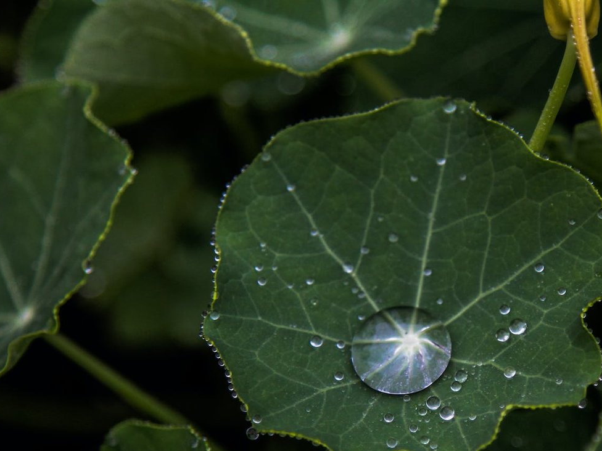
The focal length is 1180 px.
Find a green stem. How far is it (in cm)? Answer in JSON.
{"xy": [178, 418], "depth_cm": 17.2}
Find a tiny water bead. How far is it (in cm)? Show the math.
Position in the image: (401, 350)
Edges: (351, 357), (449, 344)
Apparent size = √((449 − 351)² + (357 − 344)²) = 99 px
Actual size ≈ 1.2 cm
Depth = focal length × actual size / apparent size = 1180 × 1.2 / 99 = 14.3 cm
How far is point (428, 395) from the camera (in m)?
0.14
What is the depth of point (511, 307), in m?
0.15
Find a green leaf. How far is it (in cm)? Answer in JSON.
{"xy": [408, 252], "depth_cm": 15.0}
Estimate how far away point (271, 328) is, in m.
0.15
